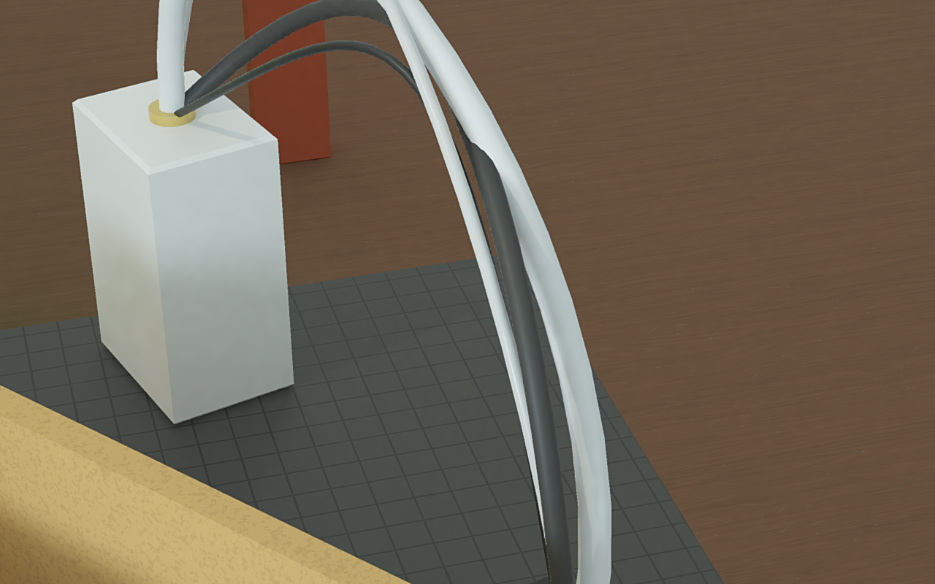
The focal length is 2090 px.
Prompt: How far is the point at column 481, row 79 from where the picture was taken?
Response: Approx. 316.8 cm.

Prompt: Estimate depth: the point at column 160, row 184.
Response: Approx. 88.3 cm.

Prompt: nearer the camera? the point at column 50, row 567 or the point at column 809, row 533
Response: The point at column 50, row 567.

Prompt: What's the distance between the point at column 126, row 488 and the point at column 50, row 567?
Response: Approx. 7.3 cm.

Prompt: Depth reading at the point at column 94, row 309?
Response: Approx. 260.5 cm.

